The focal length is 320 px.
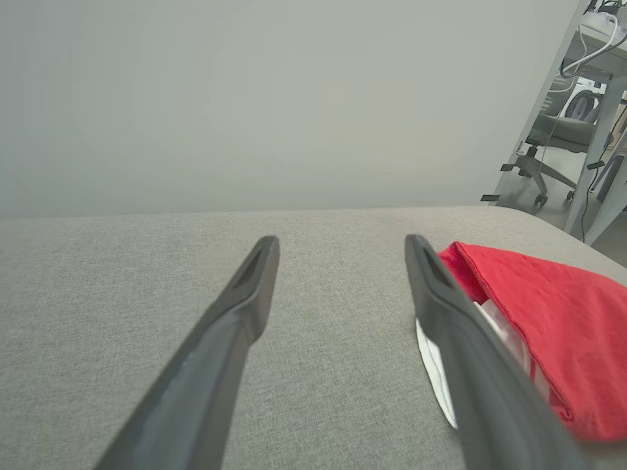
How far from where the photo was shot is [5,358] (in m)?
0.209

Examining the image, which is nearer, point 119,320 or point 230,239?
point 119,320

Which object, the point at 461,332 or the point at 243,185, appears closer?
the point at 461,332

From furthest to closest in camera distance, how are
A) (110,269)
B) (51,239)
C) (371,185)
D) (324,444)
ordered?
(371,185) > (51,239) > (110,269) > (324,444)

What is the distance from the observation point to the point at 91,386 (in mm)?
202

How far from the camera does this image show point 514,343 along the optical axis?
0.244 m

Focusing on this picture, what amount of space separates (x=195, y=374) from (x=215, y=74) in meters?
0.566

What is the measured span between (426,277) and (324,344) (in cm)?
18.5

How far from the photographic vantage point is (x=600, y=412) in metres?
0.194

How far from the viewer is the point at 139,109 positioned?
0.526m

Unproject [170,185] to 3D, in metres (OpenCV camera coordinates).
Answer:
(-0.269, -0.094, 0.609)

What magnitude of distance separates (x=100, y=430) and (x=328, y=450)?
0.131 meters

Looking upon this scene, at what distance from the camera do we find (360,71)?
582mm

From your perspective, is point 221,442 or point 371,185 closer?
point 221,442

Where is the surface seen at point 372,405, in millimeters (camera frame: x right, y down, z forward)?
(40, 116, 217)

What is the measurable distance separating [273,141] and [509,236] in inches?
17.49

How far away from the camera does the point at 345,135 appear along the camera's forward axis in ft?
2.121

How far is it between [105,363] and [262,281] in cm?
19.4

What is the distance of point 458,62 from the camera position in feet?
2.044

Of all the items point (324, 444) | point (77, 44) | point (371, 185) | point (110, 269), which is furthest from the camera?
point (371, 185)

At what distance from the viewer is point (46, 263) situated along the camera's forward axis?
11.42 inches

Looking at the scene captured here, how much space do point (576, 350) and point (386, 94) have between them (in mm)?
544

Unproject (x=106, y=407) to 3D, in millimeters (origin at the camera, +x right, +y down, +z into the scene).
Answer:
(-123, 102, 194)
